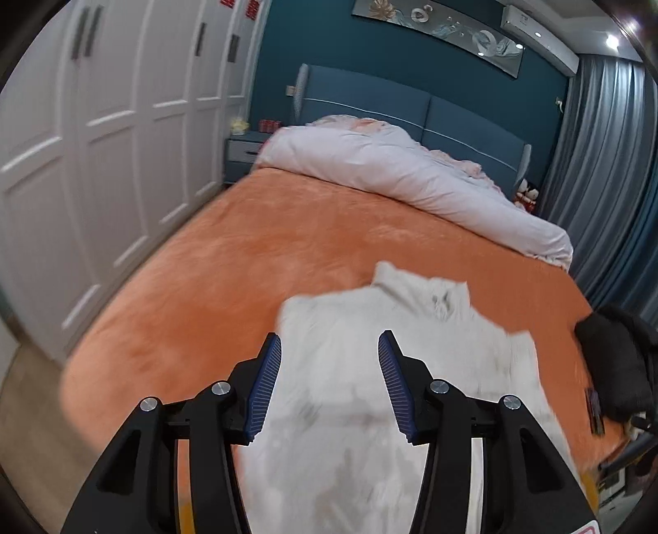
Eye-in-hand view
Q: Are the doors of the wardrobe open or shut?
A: The wardrobe doors are shut.
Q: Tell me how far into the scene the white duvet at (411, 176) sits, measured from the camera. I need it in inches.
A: roughly 36.2 in
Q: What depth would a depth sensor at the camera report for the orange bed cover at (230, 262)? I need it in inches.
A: roughly 19.4 in
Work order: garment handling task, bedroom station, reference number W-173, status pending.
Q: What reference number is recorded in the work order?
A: The recorded reference number is W-173.
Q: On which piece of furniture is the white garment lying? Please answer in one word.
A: Bed
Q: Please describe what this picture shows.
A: The picture shows a bedroom in which two black gripper jaws are positioned over a white garment laid out on a bed, with white wardrobes to the left and grey-blue curtains to the right.
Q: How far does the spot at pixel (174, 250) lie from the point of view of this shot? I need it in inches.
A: roughly 18.8 in
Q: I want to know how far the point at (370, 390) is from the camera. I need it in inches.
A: roughly 11.6 in
